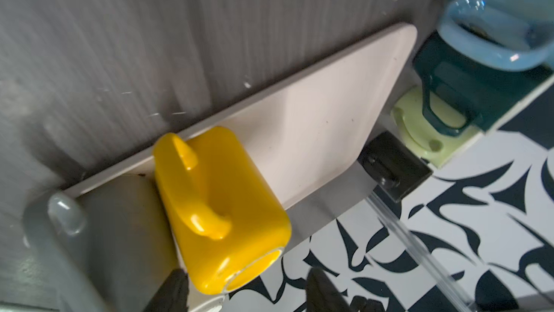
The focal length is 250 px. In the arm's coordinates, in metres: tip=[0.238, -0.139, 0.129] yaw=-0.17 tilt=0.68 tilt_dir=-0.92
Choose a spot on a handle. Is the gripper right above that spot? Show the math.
Handle: pixel (176, 159)
Spot straight below the gripper: (143, 89)
Offset right in the image ≈ 0.000 m
Offset up in the image ≈ -0.015 m
Image right, in the arm's axes = (cos(yaw), sin(yaw)) = (cos(-0.17), sin(-0.17)) = (0.986, -0.169)
Image up, in the arm's axes = (-sin(yaw), cos(yaw)) = (0.169, 0.986)
Move = offset right × image right + offset up × image up = 0.000 × (0.986, -0.169) + (-0.015) × (0.169, 0.986) = (-0.003, -0.015) m
Target = tip + move = (0.238, -0.139) + (-0.003, -0.015) = (0.235, -0.154) m
Length of the move = √((-0.003)² + (-0.015)²) = 0.015 m
Lined up (within 0.02 m)? 0.015 < 0.02, so yes
